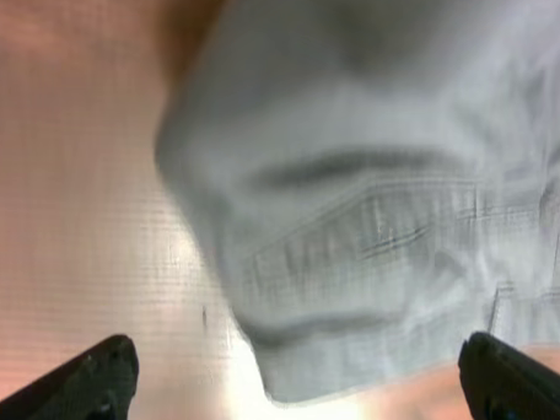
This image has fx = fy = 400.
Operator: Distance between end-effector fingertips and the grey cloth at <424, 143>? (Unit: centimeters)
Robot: 15.1
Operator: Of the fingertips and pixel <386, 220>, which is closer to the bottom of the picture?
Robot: the fingertips
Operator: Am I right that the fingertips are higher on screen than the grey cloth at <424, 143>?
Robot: no
